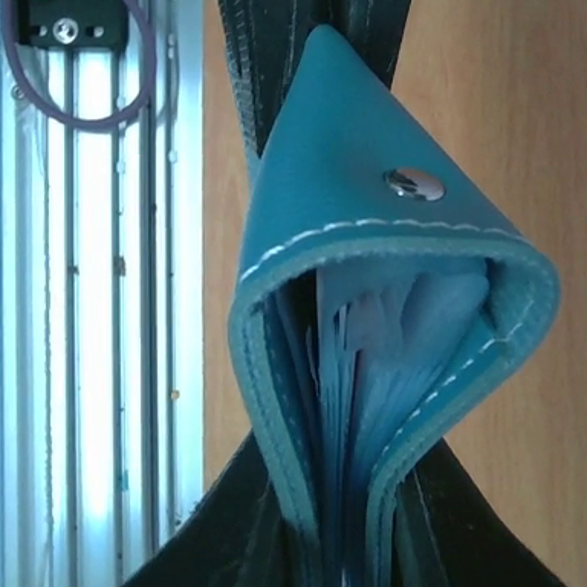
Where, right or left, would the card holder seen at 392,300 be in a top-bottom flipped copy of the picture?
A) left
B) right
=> B)
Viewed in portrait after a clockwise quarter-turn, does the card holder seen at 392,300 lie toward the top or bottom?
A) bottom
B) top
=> A)
